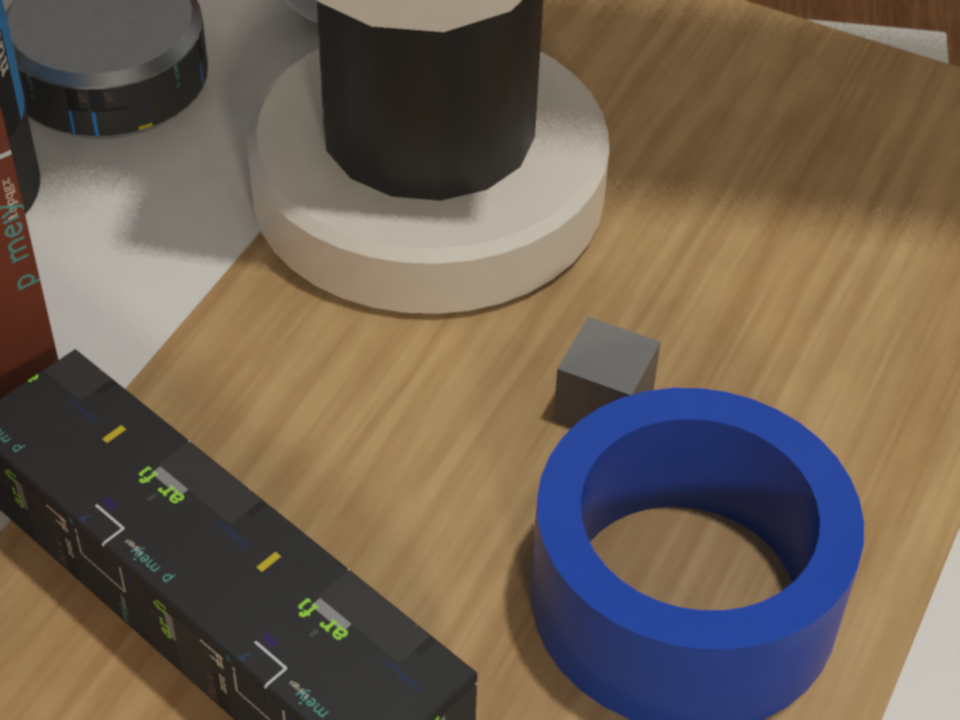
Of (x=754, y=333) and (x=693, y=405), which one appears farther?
(x=754, y=333)

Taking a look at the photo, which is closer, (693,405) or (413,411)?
(693,405)

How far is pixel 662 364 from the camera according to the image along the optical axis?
669mm

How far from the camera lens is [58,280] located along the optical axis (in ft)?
2.270

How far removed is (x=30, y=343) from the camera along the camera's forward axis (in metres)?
0.612

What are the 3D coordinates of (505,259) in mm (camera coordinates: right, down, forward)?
(10, -38, 666)

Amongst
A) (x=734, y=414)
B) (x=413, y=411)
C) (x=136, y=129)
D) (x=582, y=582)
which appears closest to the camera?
(x=582, y=582)

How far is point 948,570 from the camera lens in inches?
23.95

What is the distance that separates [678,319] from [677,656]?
0.186 meters

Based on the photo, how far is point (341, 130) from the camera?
0.671 metres

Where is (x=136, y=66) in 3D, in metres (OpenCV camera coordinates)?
(-0.141, -0.120, 0.726)

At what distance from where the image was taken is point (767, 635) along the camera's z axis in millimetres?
531

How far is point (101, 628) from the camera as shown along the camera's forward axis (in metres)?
0.584

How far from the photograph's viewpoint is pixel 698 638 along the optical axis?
1.739 ft

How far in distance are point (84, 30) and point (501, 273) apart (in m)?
0.215

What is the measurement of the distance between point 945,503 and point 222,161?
0.324 m

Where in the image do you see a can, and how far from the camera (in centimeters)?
[108, 63], 72.7 centimeters

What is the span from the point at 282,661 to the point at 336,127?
23.0 cm
